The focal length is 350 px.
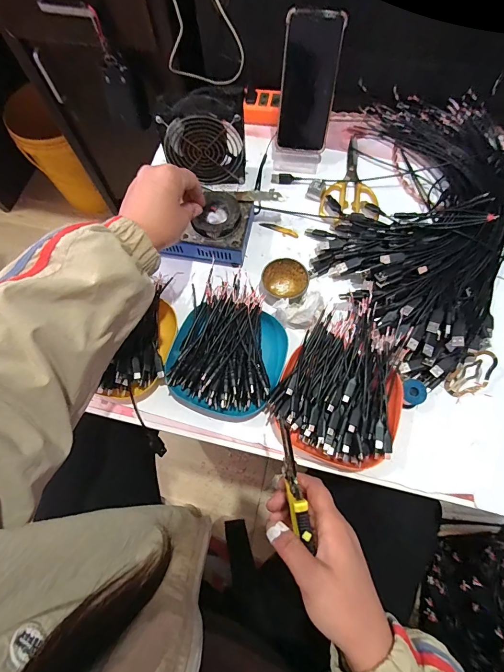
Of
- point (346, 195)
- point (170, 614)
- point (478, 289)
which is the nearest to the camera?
point (170, 614)

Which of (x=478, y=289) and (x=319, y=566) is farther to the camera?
(x=478, y=289)

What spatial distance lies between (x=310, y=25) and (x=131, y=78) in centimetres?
33.8

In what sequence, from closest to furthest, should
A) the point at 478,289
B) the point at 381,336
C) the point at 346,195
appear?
the point at 381,336 < the point at 478,289 < the point at 346,195

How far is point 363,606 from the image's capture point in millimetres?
259

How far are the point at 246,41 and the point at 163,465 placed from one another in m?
0.884

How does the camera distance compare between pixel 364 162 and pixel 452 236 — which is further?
pixel 364 162

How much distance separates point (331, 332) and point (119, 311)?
243 millimetres

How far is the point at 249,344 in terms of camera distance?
417 mm

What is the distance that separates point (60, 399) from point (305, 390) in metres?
0.243

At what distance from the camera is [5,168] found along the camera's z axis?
116.3 centimetres

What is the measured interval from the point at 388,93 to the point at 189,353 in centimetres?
53.0

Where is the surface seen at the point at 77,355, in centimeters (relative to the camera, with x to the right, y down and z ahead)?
(-14.9, 1.7, 29.5)

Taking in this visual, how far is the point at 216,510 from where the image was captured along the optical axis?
84.7 centimetres

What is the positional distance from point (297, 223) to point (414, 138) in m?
0.248

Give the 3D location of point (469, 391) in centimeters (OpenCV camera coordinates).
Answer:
(26.5, 6.8, 42.7)

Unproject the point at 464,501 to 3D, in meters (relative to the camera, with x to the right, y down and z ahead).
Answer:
(0.233, 0.182, 0.385)

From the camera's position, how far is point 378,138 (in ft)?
1.924

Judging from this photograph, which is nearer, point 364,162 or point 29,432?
point 29,432

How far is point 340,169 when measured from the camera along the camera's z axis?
566 millimetres

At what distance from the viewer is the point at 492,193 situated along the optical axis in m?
0.492

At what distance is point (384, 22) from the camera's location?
50.8cm

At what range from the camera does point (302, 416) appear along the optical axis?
15.01 inches
